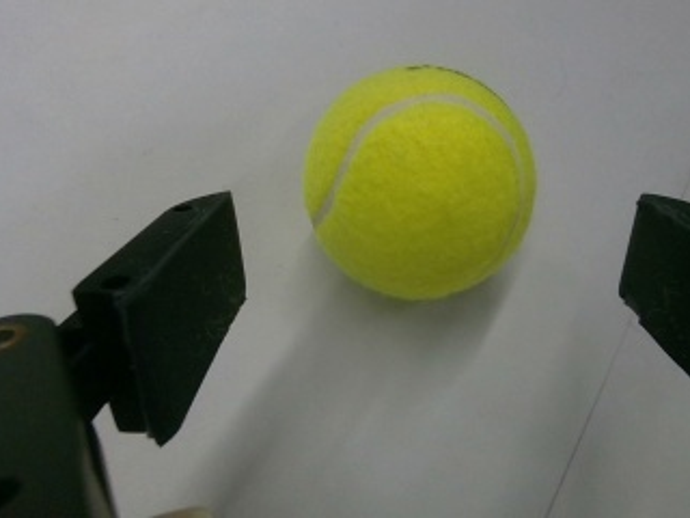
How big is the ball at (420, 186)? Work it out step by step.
True span ≈ 6.1 cm
Opposite edges: (382, 71), (456, 292)
Span in the image = √((456 − 382)² + (292 − 71)²) = 233 px
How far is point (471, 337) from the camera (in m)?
0.155
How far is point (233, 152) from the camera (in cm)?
17.3
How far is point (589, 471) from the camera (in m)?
0.141
